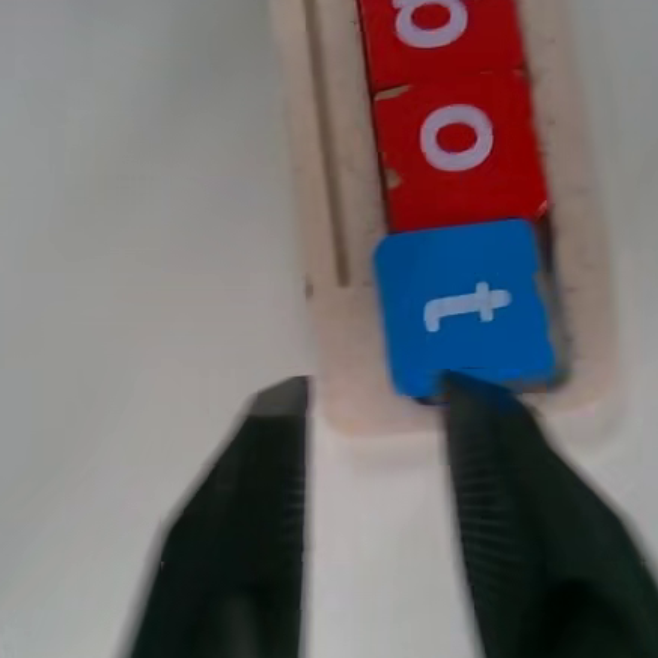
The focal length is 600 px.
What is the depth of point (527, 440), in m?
0.073
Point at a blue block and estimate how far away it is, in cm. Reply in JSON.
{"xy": [463, 306], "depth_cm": 11.1}
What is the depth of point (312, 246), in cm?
12.9
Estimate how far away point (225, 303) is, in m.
0.146
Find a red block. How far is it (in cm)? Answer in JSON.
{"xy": [455, 140], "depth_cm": 11.8}
